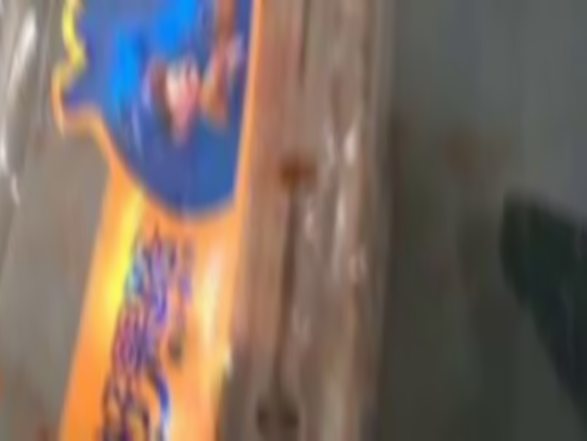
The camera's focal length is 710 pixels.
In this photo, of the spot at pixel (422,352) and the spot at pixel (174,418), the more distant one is the spot at pixel (422,352).
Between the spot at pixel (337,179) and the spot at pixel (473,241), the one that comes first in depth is the spot at pixel (337,179).
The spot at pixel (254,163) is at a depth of 0.14 metres.
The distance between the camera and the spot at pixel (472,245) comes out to 0.16 metres.
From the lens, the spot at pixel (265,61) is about 0.14 metres away.
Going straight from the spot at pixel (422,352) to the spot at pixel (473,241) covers 0.02 metres.
